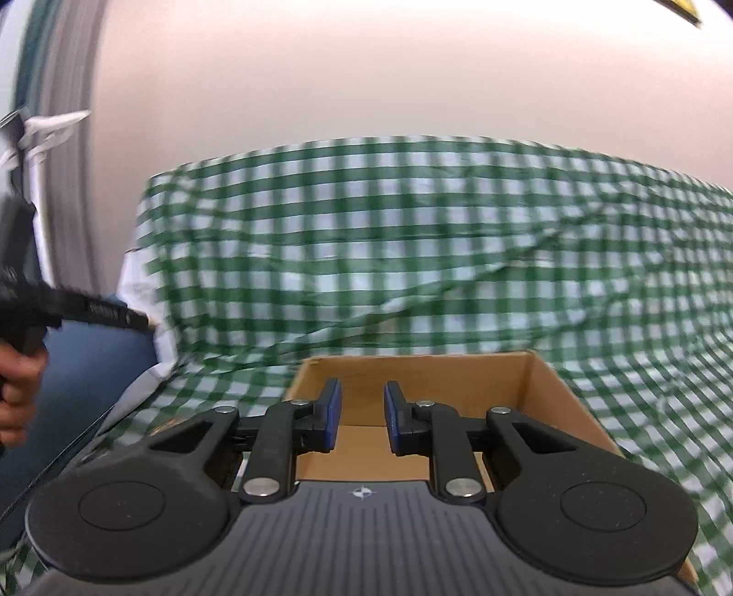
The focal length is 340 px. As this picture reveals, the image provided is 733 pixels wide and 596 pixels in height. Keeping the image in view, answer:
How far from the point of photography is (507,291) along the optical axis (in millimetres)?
603

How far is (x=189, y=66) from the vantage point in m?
0.680

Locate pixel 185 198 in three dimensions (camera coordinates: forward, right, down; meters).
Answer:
(0.611, -0.363, -0.224)

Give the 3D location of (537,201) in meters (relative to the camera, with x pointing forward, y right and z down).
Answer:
(0.591, 0.344, -0.211)

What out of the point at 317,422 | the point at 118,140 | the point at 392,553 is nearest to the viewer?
the point at 392,553

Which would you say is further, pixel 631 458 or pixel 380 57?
pixel 380 57

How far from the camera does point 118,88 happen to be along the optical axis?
2.297 ft

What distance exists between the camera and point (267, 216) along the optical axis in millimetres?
634

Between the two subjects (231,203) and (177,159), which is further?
(177,159)

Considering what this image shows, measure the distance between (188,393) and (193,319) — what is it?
0.161 meters

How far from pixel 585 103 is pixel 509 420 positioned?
0.935m

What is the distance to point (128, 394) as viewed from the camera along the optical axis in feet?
1.501

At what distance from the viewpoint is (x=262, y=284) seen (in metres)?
0.606

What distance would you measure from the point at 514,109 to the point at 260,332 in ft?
2.467

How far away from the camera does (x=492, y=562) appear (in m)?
0.037

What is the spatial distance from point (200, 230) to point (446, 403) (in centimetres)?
53.2

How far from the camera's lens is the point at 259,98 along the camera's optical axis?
697 millimetres

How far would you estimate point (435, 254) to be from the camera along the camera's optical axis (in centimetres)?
61.2

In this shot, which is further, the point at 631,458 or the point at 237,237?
the point at 237,237

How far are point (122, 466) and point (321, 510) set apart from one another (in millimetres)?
43

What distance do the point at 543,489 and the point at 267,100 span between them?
2.884ft

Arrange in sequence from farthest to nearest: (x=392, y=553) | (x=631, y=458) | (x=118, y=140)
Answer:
(x=118, y=140) → (x=631, y=458) → (x=392, y=553)

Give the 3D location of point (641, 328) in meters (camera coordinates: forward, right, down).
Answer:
(0.566, 0.610, 0.045)
